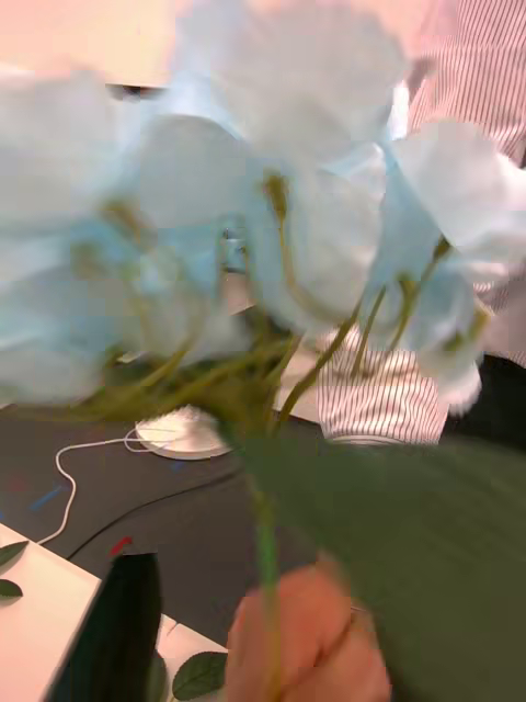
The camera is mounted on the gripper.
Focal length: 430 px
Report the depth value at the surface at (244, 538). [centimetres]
55.1
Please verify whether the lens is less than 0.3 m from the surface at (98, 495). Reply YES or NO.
NO.
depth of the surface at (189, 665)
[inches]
15.4
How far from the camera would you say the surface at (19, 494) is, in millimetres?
604
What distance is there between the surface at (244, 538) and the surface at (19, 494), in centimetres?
32.8
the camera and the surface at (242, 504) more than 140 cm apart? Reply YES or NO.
NO.
